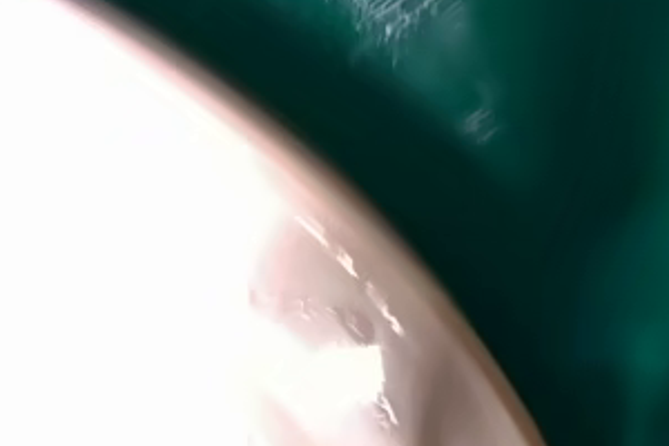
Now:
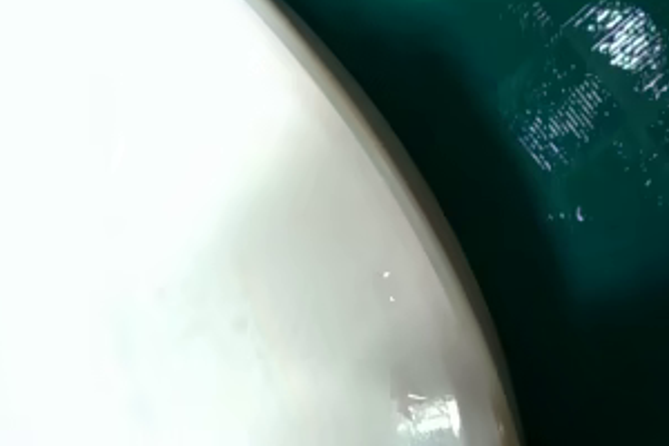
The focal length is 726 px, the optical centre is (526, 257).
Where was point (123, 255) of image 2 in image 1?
out of view
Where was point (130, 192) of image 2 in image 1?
out of view
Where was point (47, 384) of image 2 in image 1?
out of view
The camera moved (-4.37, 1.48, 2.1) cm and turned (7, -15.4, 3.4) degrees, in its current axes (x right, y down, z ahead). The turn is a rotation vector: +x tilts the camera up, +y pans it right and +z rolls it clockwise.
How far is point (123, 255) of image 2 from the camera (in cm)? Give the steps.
Same point in image 1: out of view, so can't triangulate
Estimated depth ≈ 10.9 cm
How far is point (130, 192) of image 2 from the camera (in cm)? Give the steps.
Same point in image 1: out of view, so can't triangulate
Estimated depth ≈ 10.5 cm
